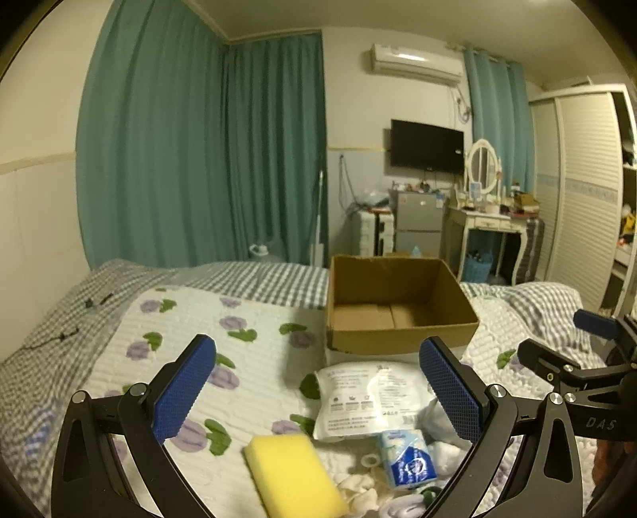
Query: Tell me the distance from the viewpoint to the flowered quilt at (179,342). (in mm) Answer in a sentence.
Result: In camera coordinates, the flowered quilt at (179,342) has a depth of 310 mm.
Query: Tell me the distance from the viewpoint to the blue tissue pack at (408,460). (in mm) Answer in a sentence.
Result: In camera coordinates, the blue tissue pack at (408,460) has a depth of 181 mm.
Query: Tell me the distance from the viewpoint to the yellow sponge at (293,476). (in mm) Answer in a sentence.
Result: In camera coordinates, the yellow sponge at (293,476) has a depth of 165 mm.
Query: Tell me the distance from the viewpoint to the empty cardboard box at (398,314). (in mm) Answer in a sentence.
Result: In camera coordinates, the empty cardboard box at (398,314) has a depth of 460 mm.
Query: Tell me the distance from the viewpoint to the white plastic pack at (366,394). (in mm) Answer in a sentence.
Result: In camera coordinates, the white plastic pack at (366,394) has a depth of 264 mm.
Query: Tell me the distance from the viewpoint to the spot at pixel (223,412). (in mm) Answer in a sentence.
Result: In camera coordinates, the spot at pixel (223,412) has a depth of 234 mm.
